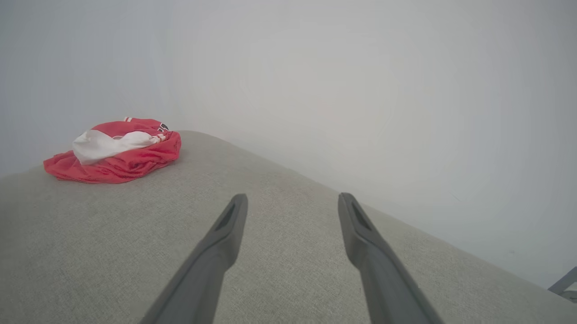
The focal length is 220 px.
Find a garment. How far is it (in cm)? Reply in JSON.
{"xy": [119, 160], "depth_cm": 38.4}
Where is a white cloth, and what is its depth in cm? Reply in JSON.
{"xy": [95, 146], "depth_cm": 37.8}
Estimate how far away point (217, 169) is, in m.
0.46
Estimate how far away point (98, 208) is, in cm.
32.3
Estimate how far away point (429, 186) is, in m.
0.50
